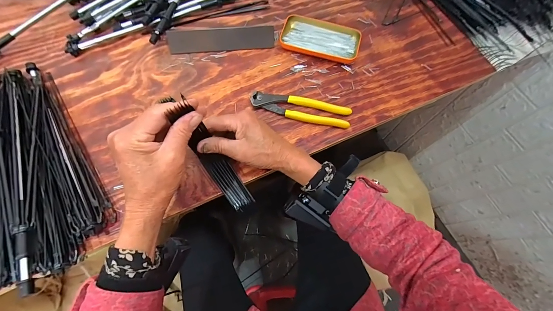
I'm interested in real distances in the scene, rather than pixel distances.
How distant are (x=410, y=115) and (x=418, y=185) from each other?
30.5 centimetres

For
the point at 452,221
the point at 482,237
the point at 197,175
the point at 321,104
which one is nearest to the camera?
the point at 197,175

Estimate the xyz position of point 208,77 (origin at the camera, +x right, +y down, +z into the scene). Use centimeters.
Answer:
(-12.2, -13.9, 44.8)

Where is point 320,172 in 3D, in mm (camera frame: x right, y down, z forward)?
(59, 23, 333)

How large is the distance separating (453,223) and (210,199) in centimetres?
117.1

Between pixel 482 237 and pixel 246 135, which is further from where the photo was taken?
pixel 482 237

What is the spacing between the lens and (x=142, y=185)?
0.254 metres

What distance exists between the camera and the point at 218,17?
51.0 cm

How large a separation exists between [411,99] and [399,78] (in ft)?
0.157

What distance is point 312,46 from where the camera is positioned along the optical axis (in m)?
0.479

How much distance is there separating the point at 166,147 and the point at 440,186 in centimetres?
117.0

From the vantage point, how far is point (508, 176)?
31.26 inches

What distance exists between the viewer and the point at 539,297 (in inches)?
34.98

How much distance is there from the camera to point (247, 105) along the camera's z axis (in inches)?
16.83

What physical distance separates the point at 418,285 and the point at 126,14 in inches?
25.42

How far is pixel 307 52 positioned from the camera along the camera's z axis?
476mm

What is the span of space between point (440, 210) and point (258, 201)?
32.76 inches

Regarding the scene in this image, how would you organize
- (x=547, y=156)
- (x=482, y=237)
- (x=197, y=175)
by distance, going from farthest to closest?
(x=482, y=237) > (x=547, y=156) > (x=197, y=175)

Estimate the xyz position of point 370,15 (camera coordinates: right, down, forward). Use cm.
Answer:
(19.9, -29.5, 52.7)

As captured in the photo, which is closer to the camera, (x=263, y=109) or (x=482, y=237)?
(x=263, y=109)

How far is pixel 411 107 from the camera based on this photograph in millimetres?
440

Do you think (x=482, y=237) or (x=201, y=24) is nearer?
(x=201, y=24)

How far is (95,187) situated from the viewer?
0.362m
